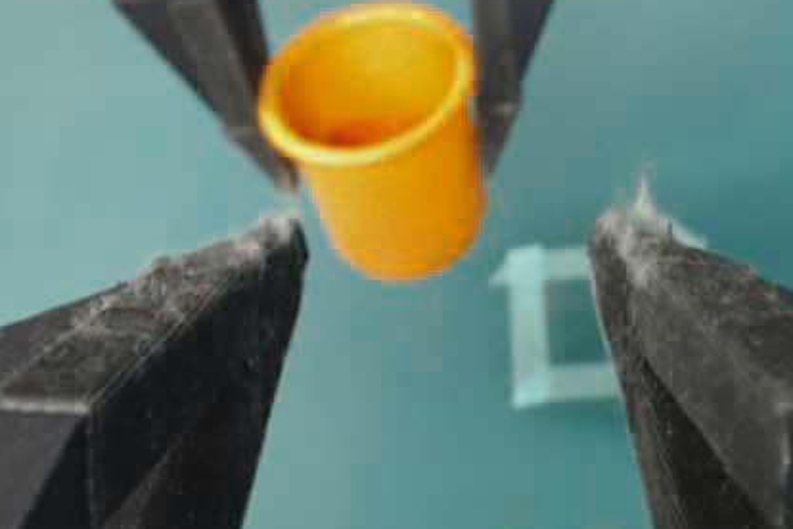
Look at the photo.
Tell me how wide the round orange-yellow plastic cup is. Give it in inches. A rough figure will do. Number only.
2
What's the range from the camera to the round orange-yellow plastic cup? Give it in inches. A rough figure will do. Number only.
14
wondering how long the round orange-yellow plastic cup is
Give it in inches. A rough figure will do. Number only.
3
